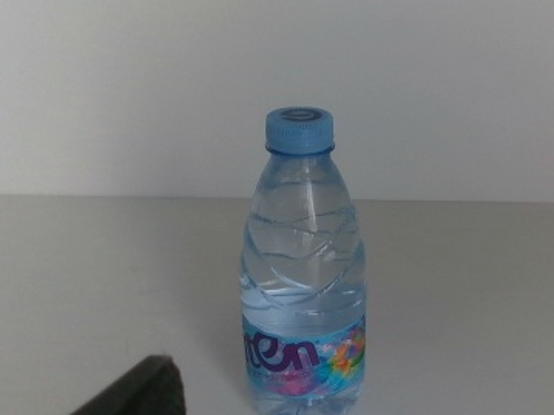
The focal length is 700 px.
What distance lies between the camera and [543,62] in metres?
0.584

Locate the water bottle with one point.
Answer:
[304,272]

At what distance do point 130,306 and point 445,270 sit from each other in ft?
0.763

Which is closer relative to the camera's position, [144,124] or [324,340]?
[324,340]

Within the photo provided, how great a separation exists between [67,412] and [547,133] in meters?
0.452

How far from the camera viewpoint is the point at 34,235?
0.610m

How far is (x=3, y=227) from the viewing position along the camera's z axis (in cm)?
62.4

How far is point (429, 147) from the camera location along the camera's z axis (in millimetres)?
630

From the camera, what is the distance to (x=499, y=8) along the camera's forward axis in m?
0.569

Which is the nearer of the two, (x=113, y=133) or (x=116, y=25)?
(x=116, y=25)

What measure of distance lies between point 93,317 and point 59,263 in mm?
90

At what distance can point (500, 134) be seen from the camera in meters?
0.616

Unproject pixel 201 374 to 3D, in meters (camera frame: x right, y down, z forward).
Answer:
(-0.045, 0.100, 0.425)

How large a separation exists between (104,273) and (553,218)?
385 mm

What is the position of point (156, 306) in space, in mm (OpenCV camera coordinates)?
(-83, 69, 499)

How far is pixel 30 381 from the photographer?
42.7 centimetres

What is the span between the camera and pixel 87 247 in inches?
23.06

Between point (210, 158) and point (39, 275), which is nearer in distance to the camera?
point (39, 275)
